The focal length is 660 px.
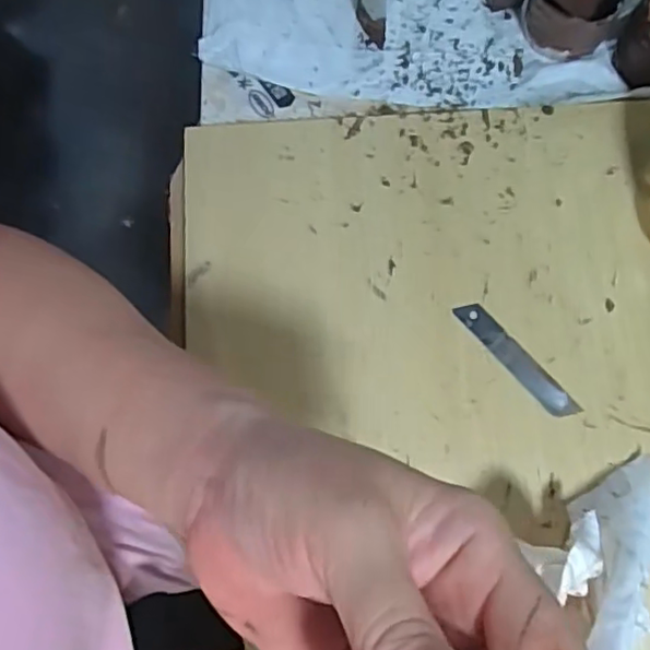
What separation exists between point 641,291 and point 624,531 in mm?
165

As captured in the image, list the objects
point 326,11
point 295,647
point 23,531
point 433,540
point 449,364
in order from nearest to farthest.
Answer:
point 433,540 → point 295,647 → point 23,531 → point 449,364 → point 326,11

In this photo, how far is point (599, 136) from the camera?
45.3 centimetres

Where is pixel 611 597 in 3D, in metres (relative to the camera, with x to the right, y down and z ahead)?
(0.142, 0.133, 0.324)

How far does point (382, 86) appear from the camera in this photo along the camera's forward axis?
0.486 m

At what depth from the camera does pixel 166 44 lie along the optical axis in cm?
146.3

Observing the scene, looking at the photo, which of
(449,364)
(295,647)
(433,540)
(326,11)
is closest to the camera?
(433,540)

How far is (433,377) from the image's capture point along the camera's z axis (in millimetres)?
430

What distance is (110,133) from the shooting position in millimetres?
1568

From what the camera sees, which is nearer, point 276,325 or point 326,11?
point 276,325

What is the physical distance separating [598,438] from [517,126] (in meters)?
0.224

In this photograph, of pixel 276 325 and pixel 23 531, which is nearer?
pixel 23 531

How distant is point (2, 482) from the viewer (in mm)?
226

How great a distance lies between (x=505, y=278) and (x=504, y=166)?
8.2cm

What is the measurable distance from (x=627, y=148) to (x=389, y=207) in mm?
174

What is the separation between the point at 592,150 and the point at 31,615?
42.6 cm

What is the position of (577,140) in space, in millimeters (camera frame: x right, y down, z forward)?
(181, -132, 453)

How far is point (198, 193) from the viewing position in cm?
46.5

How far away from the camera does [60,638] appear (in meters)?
0.228

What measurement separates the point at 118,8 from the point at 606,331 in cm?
139.9

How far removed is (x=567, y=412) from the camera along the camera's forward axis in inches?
16.62

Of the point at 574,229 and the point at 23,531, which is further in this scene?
the point at 574,229

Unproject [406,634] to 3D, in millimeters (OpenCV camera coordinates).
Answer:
(20, 71, 155)
